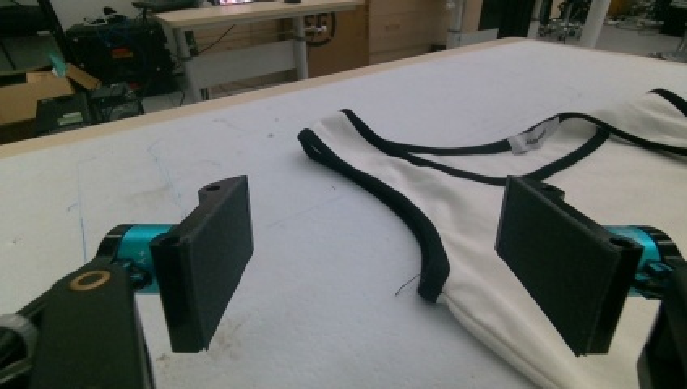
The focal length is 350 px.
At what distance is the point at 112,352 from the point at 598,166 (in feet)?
0.985

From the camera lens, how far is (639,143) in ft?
0.900

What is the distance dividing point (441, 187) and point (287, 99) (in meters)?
0.217

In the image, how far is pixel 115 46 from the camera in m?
1.907

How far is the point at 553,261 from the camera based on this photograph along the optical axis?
3.20 inches

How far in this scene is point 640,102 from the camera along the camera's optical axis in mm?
297

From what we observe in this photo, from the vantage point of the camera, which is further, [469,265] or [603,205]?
[603,205]

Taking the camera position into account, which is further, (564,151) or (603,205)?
(564,151)

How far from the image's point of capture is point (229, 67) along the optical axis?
1.669 m

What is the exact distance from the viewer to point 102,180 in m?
0.251

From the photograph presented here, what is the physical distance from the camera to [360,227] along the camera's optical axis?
202 millimetres

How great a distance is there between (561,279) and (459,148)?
8.22 inches

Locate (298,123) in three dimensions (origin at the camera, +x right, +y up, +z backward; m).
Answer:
(-0.042, 0.065, -0.326)

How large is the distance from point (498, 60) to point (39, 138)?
0.547m

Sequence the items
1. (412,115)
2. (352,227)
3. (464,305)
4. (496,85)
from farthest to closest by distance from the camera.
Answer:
(496,85)
(412,115)
(352,227)
(464,305)

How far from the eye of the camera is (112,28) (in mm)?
1890

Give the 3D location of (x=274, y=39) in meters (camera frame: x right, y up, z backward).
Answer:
(-0.358, 0.802, -1.814)

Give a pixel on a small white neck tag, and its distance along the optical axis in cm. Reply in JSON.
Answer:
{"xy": [532, 140], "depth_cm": 28.2}
